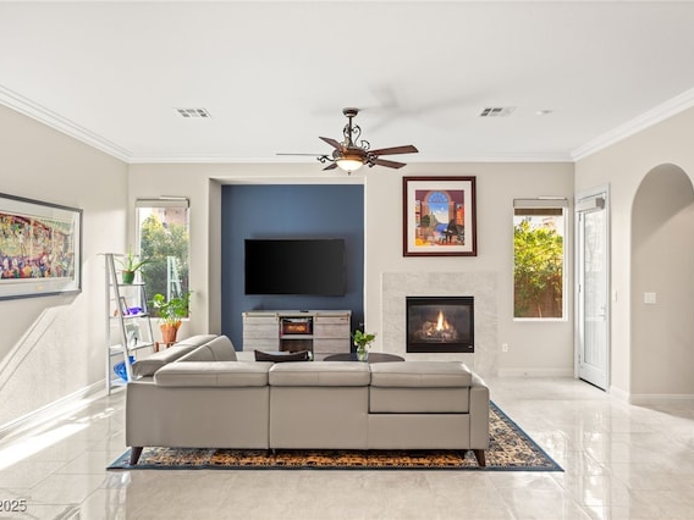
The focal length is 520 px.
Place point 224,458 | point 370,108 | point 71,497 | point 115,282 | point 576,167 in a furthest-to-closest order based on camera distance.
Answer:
point 576,167 → point 115,282 → point 370,108 → point 224,458 → point 71,497

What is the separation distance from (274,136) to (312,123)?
2.26 feet

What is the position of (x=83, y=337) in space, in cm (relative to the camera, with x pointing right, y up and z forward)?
(-285, -84, 567)

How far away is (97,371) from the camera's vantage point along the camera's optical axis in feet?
19.6

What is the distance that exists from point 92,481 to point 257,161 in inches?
178

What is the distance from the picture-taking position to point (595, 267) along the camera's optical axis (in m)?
6.27

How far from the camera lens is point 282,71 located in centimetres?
395

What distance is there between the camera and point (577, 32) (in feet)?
10.8

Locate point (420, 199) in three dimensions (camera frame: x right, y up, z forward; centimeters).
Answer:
(98, 80, 694)

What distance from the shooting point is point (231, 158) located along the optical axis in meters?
6.94

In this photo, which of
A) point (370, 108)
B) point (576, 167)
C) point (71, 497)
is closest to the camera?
point (71, 497)

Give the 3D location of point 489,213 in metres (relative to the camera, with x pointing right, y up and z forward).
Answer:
(1.89, 0.62, 6.94)

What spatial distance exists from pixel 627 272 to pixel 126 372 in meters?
5.63

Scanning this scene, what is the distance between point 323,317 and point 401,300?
111cm

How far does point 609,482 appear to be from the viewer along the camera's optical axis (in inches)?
134

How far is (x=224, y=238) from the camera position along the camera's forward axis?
25.2ft

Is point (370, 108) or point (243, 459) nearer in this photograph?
point (243, 459)

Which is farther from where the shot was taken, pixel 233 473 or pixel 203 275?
pixel 203 275

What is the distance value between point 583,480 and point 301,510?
187cm

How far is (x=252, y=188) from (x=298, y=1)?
4.89m

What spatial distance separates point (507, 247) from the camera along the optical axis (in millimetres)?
6917

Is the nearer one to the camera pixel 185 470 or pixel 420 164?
pixel 185 470

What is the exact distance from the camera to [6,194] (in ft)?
14.5
